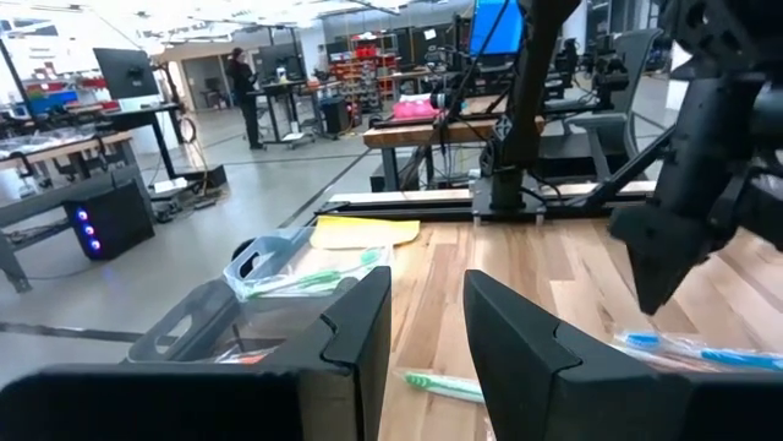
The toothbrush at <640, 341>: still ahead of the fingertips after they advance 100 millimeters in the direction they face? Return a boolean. true
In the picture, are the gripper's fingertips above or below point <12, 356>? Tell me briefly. In the picture, the gripper's fingertips are above point <12, 356>.
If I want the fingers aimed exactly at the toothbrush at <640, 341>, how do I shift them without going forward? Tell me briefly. 245 millimeters right and 198 millimeters down to line up with the toothbrush at <640, 341>.
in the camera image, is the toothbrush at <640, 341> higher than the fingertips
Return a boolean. False.
